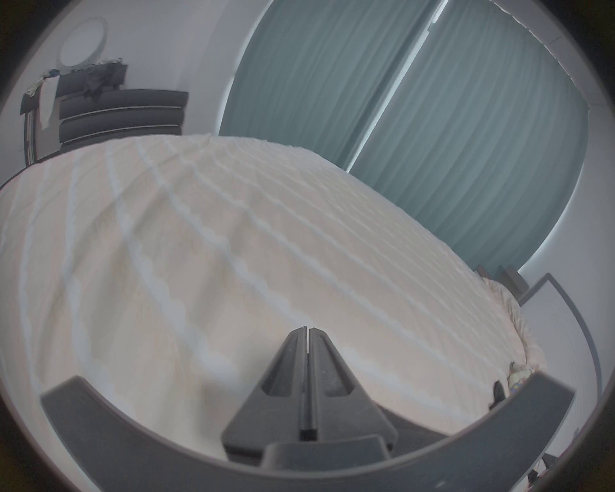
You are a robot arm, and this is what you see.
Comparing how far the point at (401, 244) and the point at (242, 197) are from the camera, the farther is the point at (401, 244).
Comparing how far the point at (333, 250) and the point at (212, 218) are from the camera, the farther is the point at (333, 250).
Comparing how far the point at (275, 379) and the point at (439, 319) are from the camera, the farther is the point at (439, 319).
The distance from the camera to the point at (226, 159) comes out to 34.4cm.
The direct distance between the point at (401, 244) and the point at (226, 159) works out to 49.9cm.
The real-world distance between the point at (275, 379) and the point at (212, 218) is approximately 19.3cm.
